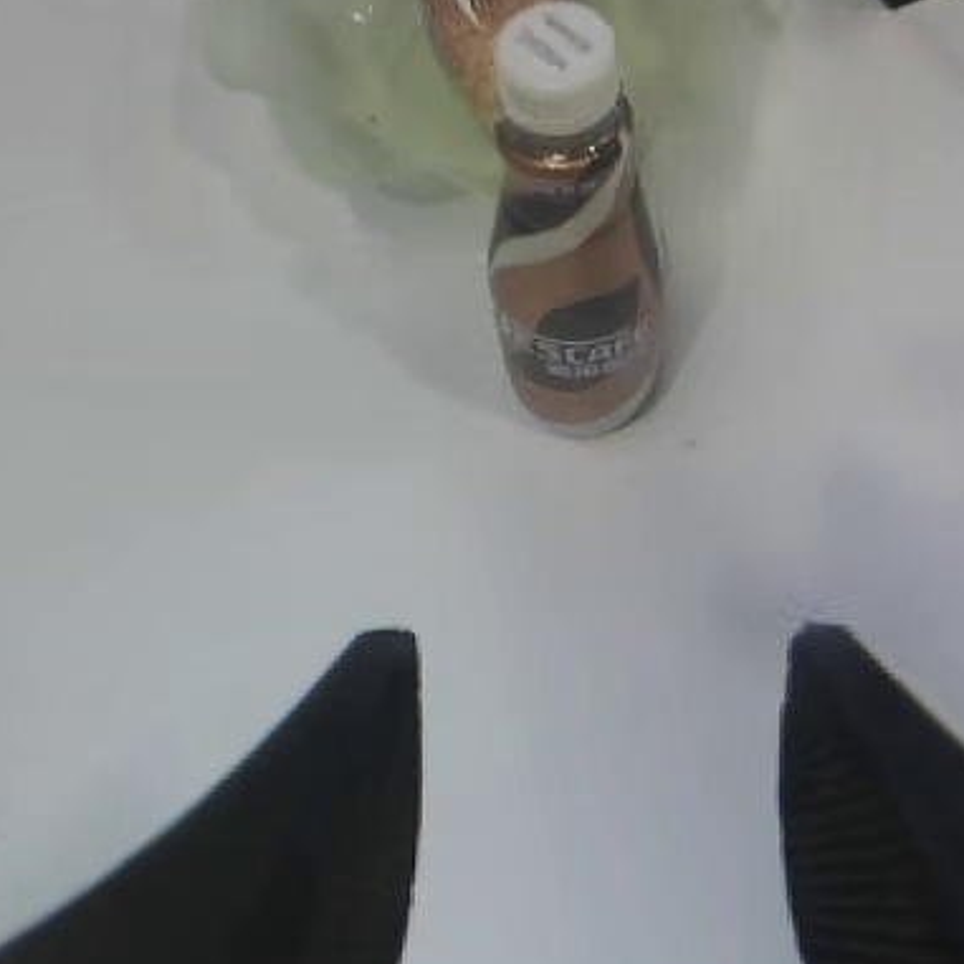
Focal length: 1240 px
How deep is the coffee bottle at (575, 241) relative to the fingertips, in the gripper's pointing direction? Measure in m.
Still 0.240m.
